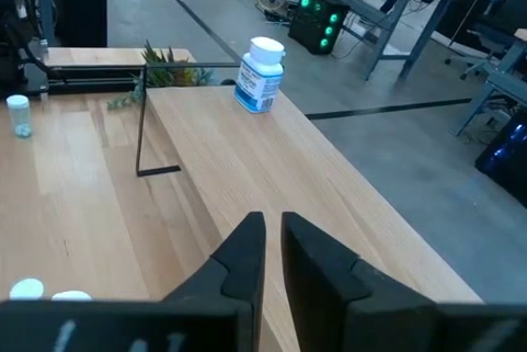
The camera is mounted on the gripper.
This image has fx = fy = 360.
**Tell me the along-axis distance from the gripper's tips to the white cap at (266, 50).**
342 millimeters

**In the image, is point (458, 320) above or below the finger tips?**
below

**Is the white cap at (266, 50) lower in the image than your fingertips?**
no

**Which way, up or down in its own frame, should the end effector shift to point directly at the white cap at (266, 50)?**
up

